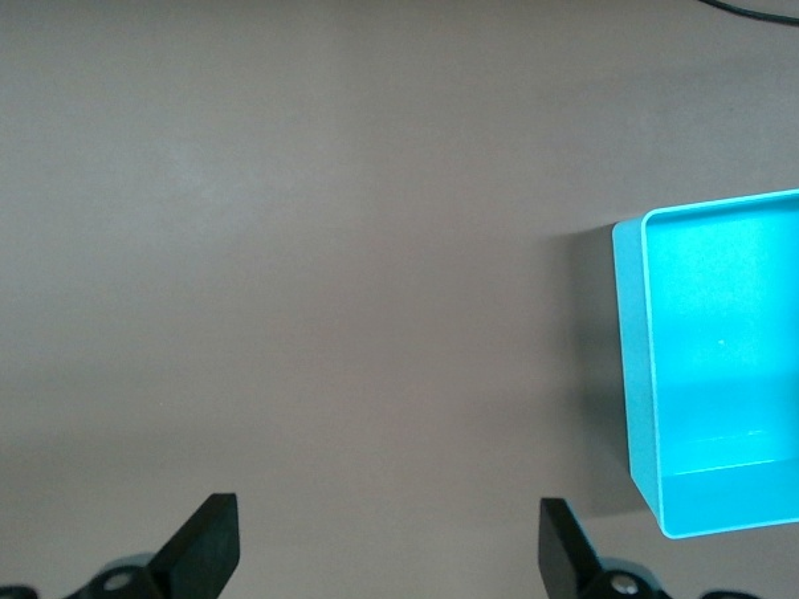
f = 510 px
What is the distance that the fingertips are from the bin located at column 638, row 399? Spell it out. seventeen inches
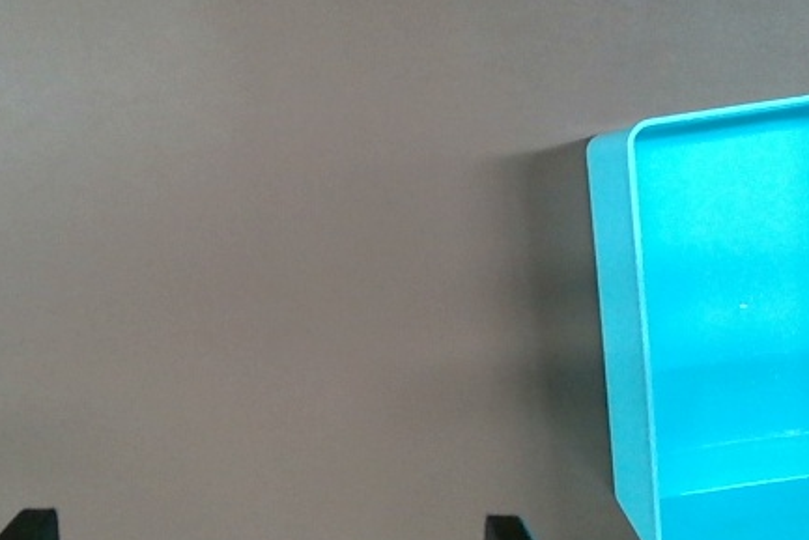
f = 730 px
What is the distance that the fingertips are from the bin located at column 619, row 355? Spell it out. seventeen inches
